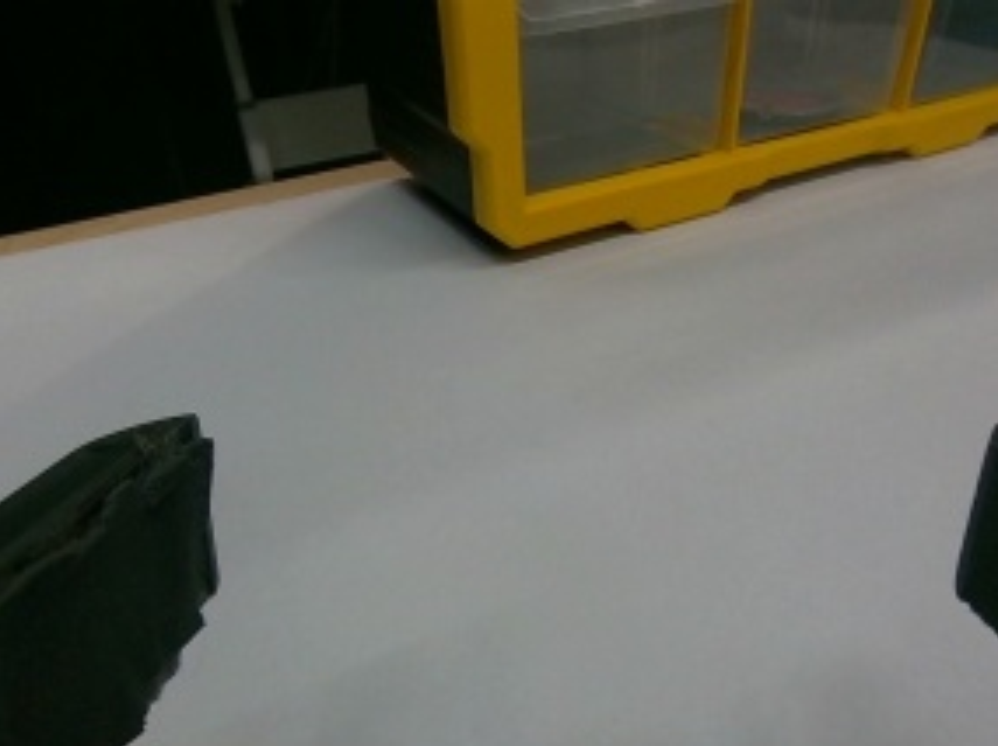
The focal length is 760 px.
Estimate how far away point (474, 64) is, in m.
0.284
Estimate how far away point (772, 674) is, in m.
0.166
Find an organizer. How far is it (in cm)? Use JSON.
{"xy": [583, 113], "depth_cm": 32.9}
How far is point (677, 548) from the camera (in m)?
0.197
